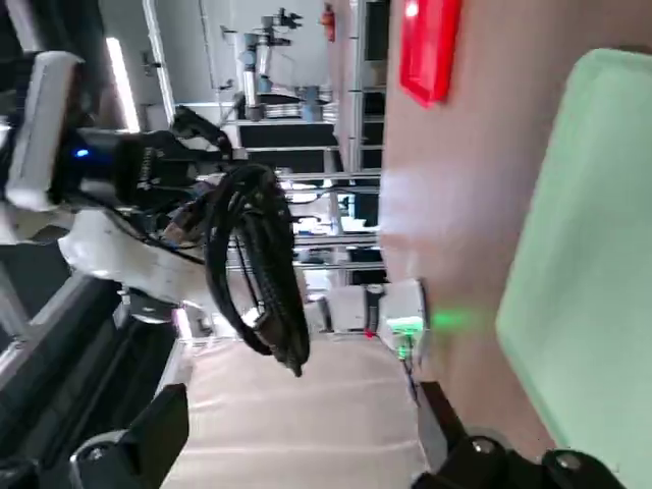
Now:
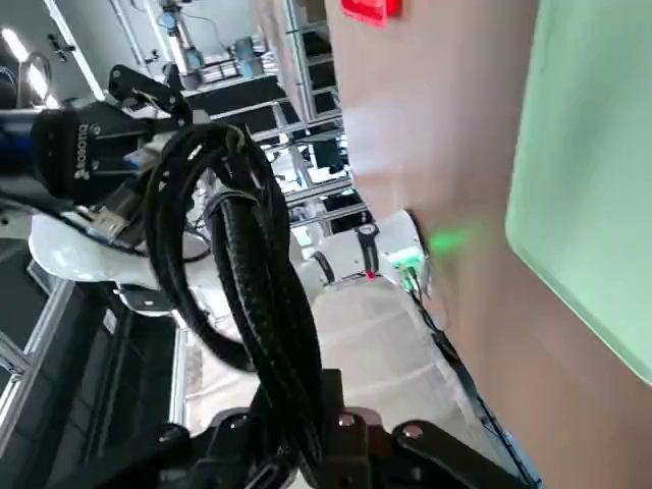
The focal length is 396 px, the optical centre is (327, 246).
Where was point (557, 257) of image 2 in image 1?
[537, 361]
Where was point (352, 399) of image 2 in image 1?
[326, 457]
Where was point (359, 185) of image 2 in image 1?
[383, 245]
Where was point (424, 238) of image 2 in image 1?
[428, 311]
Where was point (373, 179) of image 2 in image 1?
[395, 242]
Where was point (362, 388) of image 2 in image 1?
[337, 448]
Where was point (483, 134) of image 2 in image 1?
[493, 227]
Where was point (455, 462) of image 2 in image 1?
on the gripper
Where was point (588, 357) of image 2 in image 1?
hidden
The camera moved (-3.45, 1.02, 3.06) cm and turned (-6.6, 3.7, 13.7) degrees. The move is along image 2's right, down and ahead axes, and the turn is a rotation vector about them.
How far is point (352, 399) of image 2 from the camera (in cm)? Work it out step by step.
Match in image 1: (326, 457)
Lens distortion: small
Without the rotation = (326, 457) rotated by (6.6, -3.7, -13.7) degrees = (343, 399)
Parallax in x = 343 - 352 = -9 px, too small to triangulate
Depth by eye: about 154.7 cm
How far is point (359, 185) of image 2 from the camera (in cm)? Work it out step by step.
Match in image 1: (383, 245)
Lens distortion: small
Without the rotation = (383, 245) rotated by (6.6, -3.7, -13.7) degrees = (350, 189)
Parallax in x = 350 - 359 = -9 px, too small to triangulate
Depth by eye: about 156.3 cm
